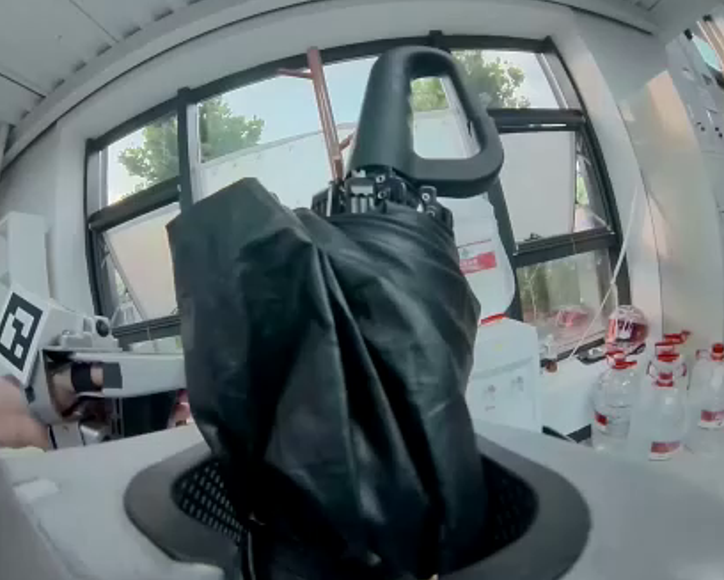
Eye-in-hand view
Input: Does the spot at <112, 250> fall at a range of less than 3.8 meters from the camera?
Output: yep
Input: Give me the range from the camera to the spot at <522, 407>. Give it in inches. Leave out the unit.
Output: 33.2
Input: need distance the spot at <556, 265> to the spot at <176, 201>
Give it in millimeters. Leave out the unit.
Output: 2548
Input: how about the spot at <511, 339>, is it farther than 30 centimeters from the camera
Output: yep
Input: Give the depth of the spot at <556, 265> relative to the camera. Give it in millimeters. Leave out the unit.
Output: 1636
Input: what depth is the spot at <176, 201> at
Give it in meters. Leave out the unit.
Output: 1.421
